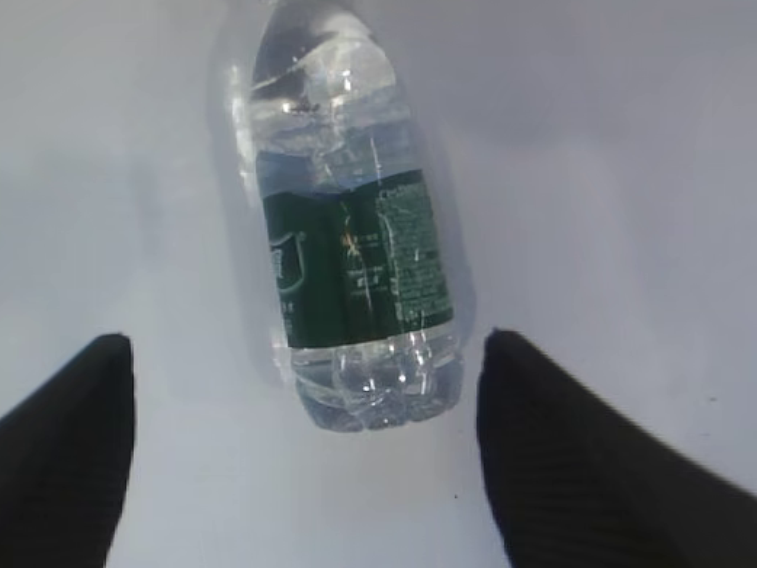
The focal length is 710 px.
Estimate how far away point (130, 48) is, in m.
0.30
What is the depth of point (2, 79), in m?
0.30
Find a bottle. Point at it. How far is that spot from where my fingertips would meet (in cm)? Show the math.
Where the fingertips would meet: at (305, 384), depth ~ 12.0 cm
Bottle: at (365, 298), depth ~ 23.1 cm
Forward = object depth - fingertip depth = 23.1 - 12.0 = 11.1 cm
Right of the fingertips ~ 2.1 cm
Down from the fingertips ~ 0.1 cm
Straight-line distance = sqrt(forward**2 + right**2 + down**2) = sqrt(11.1**2 + 2.1**2 + 0.1**2) = 11.3 cm
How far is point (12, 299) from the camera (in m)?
0.29
